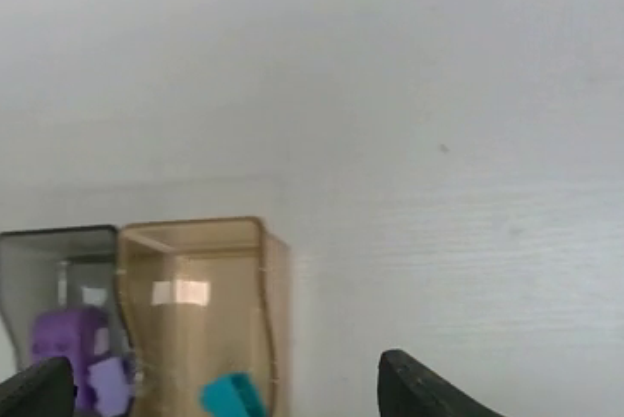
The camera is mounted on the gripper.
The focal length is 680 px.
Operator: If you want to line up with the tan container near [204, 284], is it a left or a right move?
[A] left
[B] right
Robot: A
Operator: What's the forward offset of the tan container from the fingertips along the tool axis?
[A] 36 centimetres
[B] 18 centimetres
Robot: B
